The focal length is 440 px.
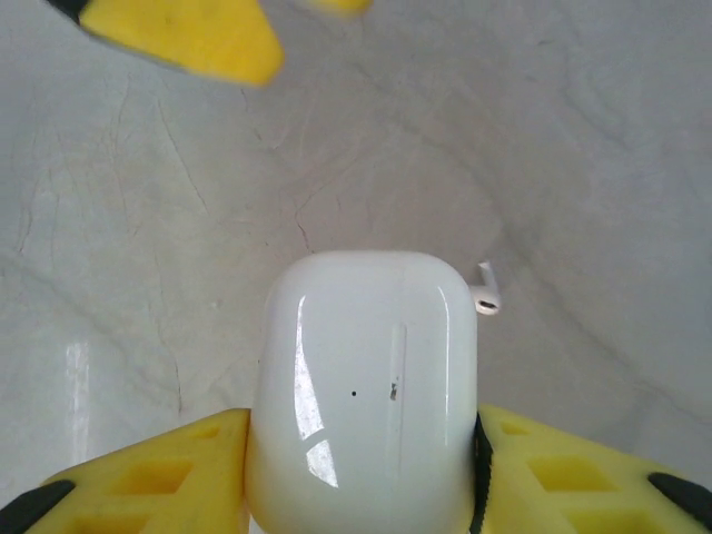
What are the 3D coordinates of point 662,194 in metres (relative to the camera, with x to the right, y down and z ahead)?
(0.211, -0.050, 0.293)

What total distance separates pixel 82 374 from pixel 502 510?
212 millimetres

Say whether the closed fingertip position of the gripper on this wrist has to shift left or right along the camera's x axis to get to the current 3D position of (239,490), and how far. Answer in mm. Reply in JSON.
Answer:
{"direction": "left", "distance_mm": 23}

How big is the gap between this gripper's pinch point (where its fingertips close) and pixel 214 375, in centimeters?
14.6

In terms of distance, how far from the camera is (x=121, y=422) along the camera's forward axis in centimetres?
20.7

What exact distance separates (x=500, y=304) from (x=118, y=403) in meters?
0.206

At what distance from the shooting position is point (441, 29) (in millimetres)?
326

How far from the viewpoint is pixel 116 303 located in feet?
0.745

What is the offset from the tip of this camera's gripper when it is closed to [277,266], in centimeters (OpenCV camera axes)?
(-4.2, -3.6, 15.1)

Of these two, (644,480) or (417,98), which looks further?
(417,98)

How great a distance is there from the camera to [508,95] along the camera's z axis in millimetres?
310

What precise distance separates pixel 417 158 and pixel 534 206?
8.0 centimetres

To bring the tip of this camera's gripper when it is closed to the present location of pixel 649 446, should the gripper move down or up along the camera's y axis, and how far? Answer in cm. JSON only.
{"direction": "down", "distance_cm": 6.0}

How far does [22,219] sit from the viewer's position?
0.779 ft

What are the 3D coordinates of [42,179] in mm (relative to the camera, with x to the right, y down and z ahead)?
(-176, -51, 247)

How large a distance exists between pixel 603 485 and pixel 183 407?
19.3 cm

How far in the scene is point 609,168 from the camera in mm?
296

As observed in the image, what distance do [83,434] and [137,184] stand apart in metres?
0.136

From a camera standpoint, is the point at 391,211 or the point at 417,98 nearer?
the point at 391,211

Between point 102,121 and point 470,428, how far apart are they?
0.917 ft

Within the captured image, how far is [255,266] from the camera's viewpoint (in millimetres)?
243

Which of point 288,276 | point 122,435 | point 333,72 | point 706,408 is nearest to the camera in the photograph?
point 288,276

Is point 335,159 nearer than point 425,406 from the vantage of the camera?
No

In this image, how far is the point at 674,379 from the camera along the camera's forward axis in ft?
0.807

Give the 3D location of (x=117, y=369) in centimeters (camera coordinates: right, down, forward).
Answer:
(-11.6, 5.0, 21.5)

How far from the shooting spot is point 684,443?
0.234m

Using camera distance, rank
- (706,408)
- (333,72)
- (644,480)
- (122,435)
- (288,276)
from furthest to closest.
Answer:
(333,72) > (706,408) > (122,435) > (288,276) > (644,480)
